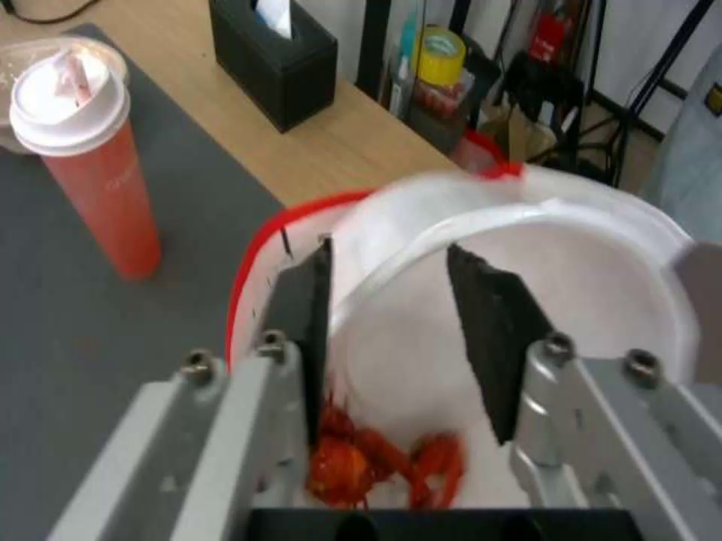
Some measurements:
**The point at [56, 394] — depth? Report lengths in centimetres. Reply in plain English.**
About 39 cm.

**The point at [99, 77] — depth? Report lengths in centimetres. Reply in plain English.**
About 34 cm.

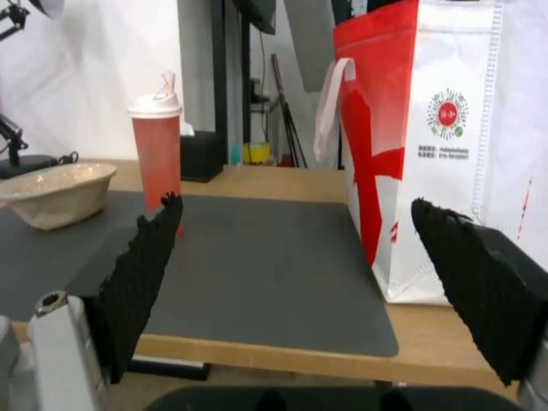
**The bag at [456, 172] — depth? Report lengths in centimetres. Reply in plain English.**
About 33 cm.

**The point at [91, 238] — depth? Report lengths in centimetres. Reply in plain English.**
About 53 cm.

